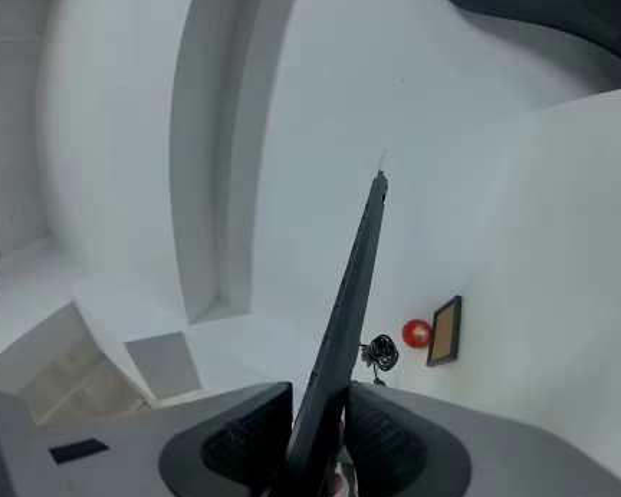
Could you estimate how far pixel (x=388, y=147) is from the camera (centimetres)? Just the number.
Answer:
37.4
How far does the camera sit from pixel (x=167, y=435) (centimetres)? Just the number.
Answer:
4.4
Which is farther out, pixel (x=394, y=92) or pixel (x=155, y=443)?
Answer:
pixel (x=394, y=92)
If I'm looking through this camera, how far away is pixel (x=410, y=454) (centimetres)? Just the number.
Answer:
4.9
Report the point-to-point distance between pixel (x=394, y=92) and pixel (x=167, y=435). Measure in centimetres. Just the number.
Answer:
48.6
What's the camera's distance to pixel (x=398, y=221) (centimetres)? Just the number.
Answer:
40.7
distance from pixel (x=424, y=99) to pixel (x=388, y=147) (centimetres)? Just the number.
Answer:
10.8
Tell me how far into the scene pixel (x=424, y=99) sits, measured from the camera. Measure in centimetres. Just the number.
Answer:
32.2
